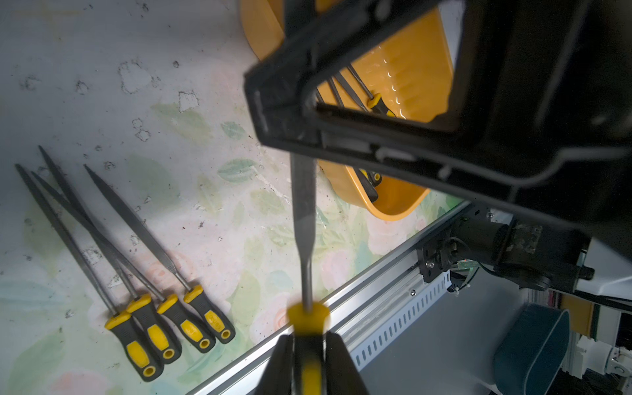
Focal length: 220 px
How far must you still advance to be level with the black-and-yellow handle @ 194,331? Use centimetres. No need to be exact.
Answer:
6 centimetres forward.
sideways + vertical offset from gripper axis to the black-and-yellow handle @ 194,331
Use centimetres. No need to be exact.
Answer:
Move the gripper 10 centimetres to the left and 9 centimetres down.
